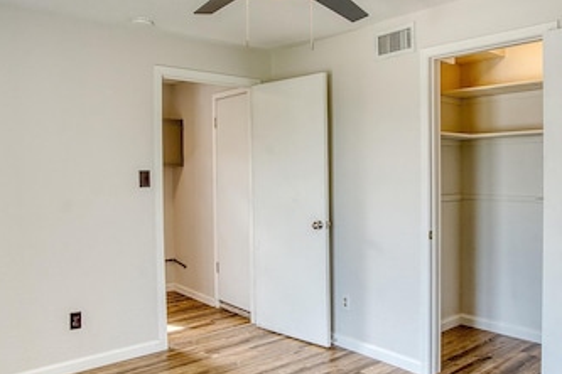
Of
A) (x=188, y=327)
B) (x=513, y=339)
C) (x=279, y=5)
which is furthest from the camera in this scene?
(x=188, y=327)

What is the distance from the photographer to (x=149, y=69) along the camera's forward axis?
384 cm

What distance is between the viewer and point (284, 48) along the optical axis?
4295 mm

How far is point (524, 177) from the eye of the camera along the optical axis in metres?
3.80

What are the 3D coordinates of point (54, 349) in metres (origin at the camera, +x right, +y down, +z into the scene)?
(-1.44, 1.06, 3.54)

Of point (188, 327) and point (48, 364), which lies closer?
point (48, 364)

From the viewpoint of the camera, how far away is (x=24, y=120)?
339cm

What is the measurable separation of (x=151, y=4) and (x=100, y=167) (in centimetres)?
117

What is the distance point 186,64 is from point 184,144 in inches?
66.8

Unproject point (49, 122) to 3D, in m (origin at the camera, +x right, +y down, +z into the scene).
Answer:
(-1.46, -0.42, 3.48)

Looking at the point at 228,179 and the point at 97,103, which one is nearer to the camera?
the point at 97,103

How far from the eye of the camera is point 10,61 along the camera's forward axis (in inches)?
132

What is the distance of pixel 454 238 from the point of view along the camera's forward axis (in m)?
4.21

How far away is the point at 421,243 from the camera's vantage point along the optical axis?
3.21 m

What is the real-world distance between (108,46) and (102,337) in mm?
2014

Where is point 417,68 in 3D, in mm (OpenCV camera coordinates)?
(892, -771, 3193)

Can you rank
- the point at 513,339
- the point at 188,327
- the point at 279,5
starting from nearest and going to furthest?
the point at 279,5
the point at 513,339
the point at 188,327

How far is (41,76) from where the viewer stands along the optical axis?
344 cm

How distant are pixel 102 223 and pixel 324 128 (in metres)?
1.69

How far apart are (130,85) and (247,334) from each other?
2.15 meters

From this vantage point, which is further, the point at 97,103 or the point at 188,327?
the point at 188,327

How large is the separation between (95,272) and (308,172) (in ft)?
5.36

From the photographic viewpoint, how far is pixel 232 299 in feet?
16.2
